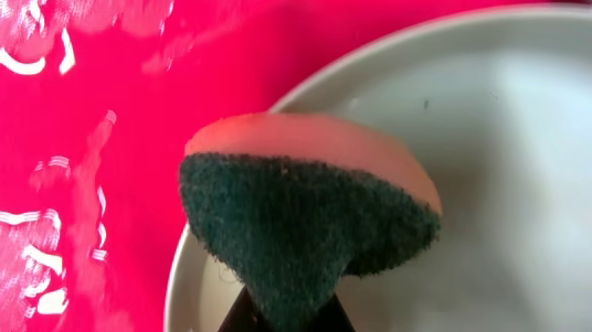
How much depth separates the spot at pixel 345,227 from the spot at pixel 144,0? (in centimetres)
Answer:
Around 2.4 centimetres
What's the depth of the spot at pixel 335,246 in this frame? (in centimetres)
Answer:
Around 7.2 centimetres
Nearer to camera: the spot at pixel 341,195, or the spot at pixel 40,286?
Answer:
The spot at pixel 341,195
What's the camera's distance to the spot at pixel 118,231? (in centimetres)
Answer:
Around 11.0 centimetres
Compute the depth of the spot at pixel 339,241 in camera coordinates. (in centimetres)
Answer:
Around 7.3 centimetres
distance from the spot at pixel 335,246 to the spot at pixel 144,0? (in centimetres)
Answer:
Around 8.3 centimetres
